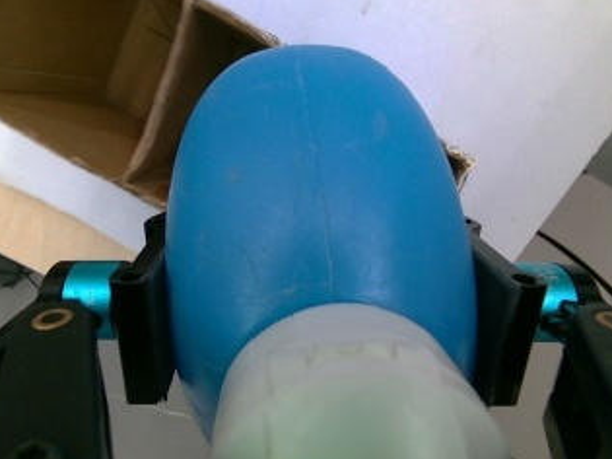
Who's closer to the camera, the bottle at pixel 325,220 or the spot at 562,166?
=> The bottle at pixel 325,220
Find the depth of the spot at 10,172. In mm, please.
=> 387 millimeters
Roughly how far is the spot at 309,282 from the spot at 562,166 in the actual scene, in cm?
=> 36.6 centimeters
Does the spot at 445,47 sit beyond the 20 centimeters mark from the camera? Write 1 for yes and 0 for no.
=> 1
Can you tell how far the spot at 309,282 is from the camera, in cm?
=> 7.5 centimeters
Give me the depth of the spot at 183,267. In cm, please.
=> 8.1 centimeters
